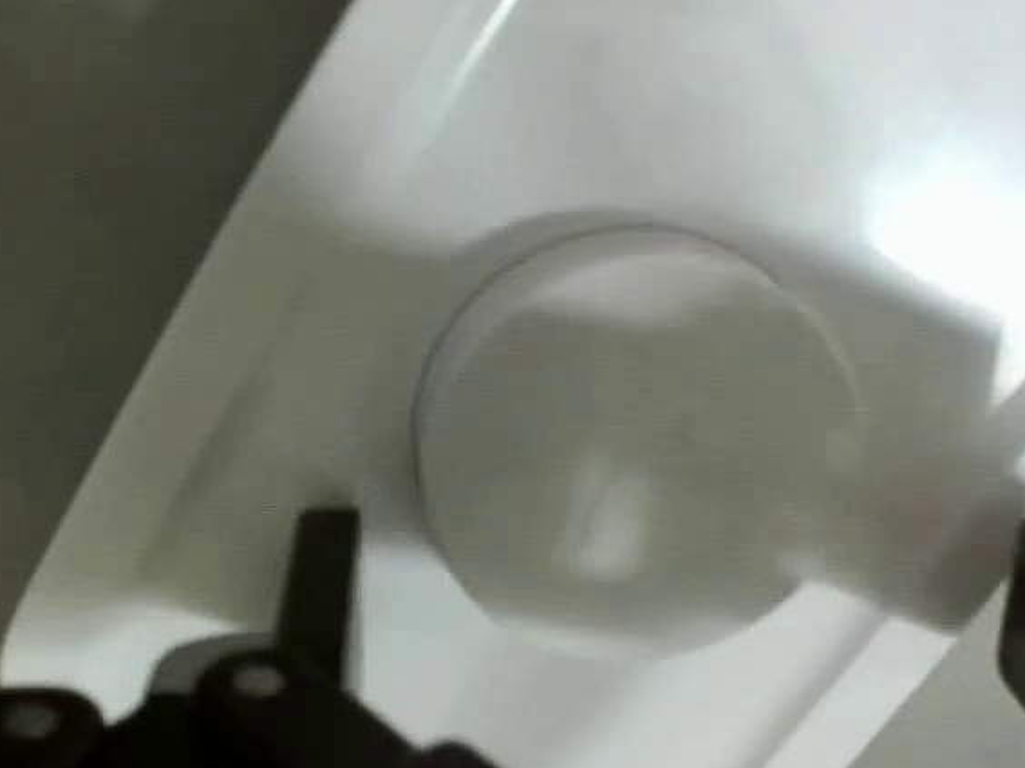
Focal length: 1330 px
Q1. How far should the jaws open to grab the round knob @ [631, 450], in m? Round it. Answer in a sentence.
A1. To fit around the round knob @ [631, 450], the fingers should spread 0.05 metres.

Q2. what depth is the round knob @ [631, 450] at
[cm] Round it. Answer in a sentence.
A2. Along the camera's viewing axis, the round knob @ [631, 450] is 15 centimetres out.

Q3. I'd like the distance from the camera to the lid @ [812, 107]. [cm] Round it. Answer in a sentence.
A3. The estimated depth of the lid @ [812, 107] from the camera is 15 centimetres.

